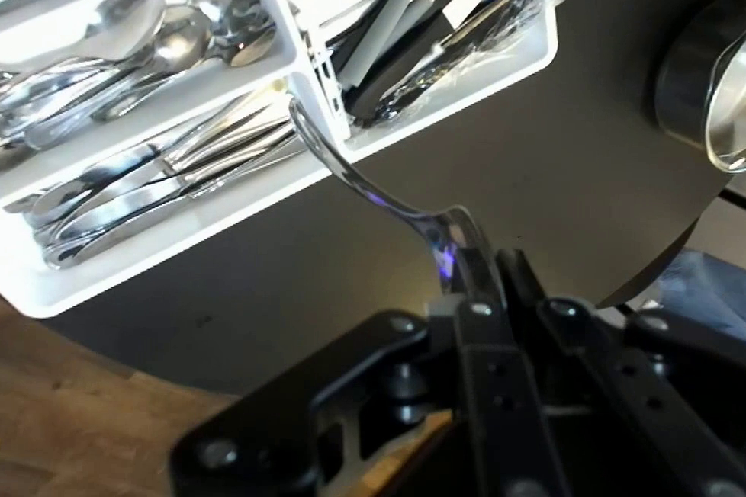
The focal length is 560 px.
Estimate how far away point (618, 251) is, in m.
0.806
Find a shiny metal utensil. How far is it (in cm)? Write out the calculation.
Position in the image: (181, 40)
Opposite edges: (56, 144), (205, 16)
Span in pixels = sqrt((205 - 56)^2 + (144 - 16)^2) = 196 px
Physical span ≈ 14.5 cm
Distance = focal length * physical span / span in pixels = 560 * 14.5 / 196 = 41.4 cm
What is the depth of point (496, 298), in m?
0.139
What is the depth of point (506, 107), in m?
0.585
